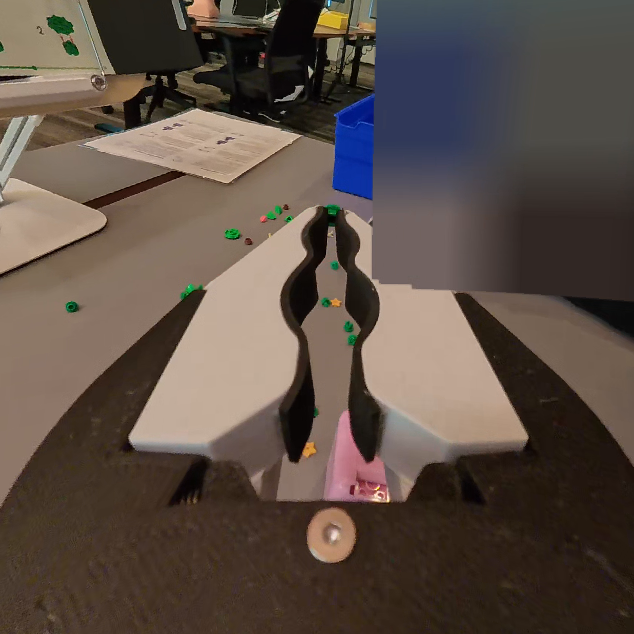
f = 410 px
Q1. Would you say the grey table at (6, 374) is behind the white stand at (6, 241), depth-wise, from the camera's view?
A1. No

